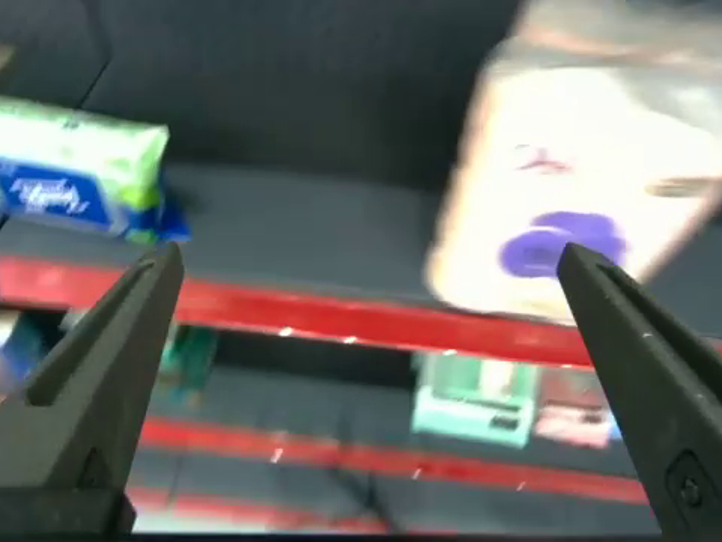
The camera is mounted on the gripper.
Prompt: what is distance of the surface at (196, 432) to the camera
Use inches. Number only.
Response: 27.0

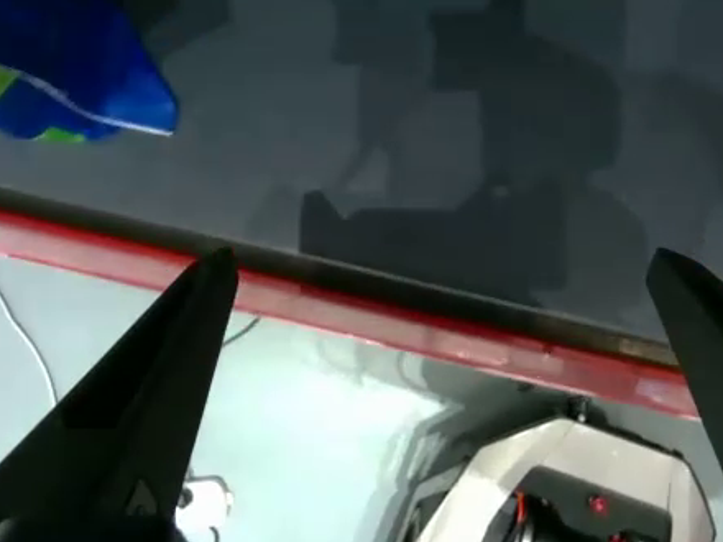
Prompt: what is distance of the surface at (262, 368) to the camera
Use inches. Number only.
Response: 38.2

